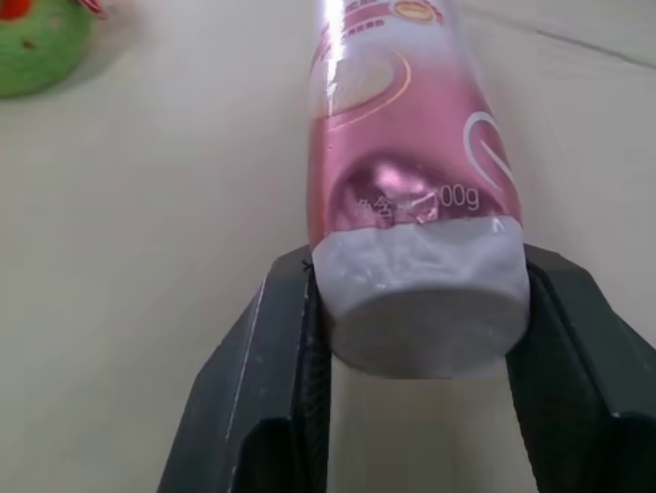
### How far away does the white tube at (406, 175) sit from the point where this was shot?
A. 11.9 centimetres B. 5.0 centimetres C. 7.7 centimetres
C

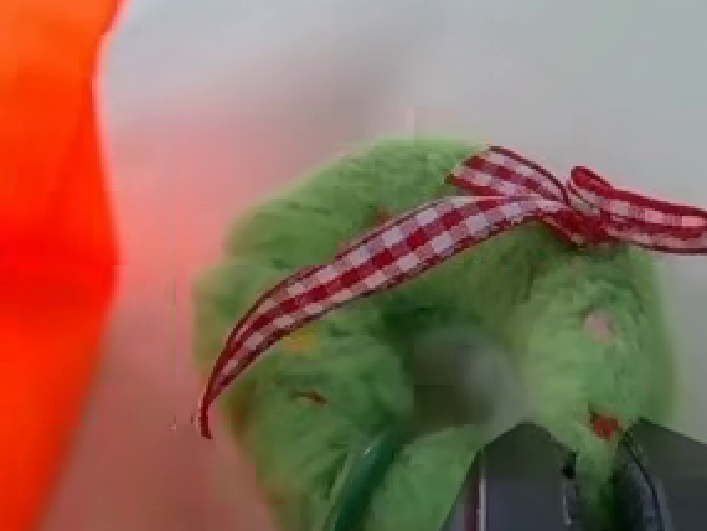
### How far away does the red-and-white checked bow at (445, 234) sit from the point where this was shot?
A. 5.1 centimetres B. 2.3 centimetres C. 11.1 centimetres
C

